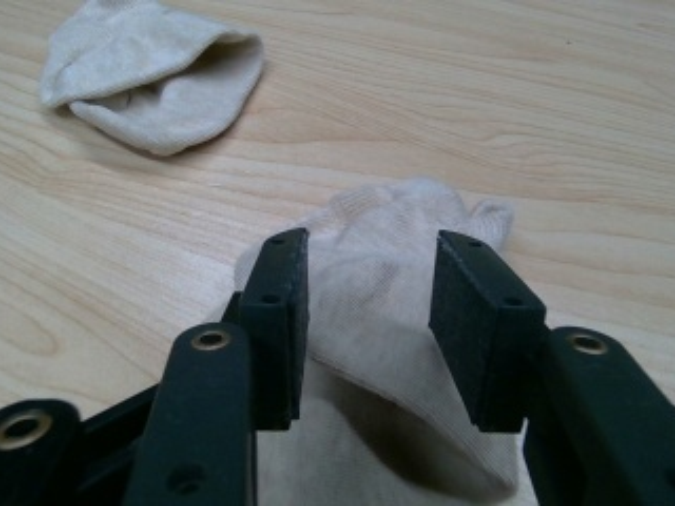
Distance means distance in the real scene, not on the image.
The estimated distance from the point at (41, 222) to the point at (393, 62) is 17.4 cm.
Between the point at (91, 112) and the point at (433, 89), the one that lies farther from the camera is the point at (433, 89).
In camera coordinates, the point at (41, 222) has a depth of 16.4 cm.
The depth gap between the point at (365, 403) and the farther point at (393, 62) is 11.7 cm.
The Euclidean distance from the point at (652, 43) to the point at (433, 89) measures 13.8 cm.
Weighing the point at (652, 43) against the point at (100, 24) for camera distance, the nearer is the point at (100, 24).
